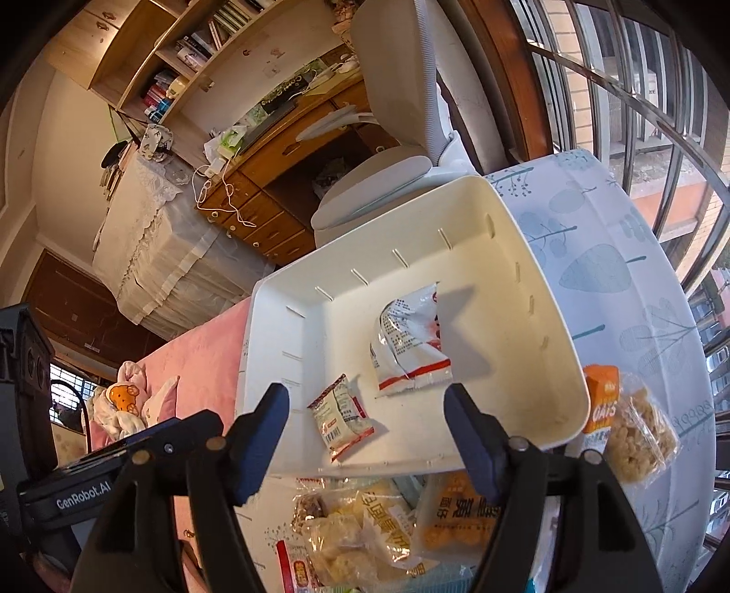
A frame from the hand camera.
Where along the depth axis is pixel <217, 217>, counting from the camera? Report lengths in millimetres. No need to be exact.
1181 millimetres
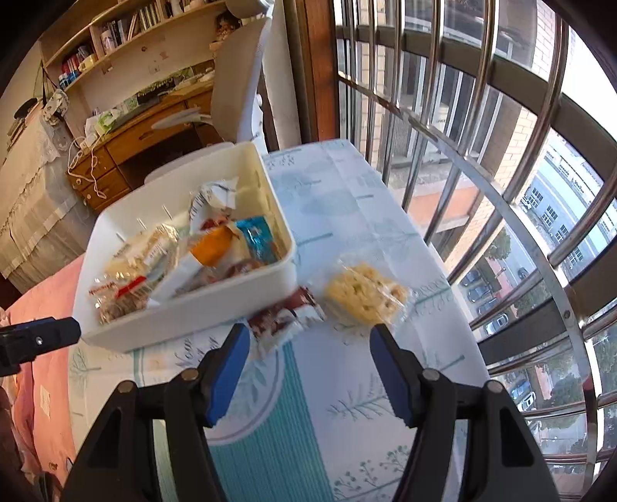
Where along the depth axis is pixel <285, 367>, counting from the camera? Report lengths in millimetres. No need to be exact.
235 millimetres
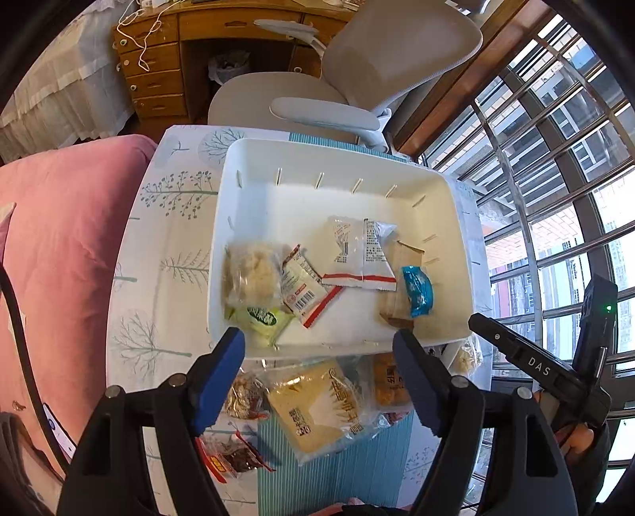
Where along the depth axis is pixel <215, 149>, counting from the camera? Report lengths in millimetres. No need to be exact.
342 millimetres
